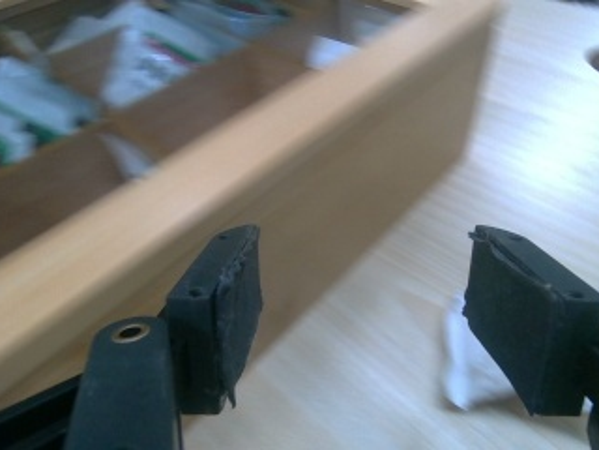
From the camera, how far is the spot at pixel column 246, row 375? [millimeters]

Roughly 164 mm

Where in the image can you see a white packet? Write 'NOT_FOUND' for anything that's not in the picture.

column 463, row 368

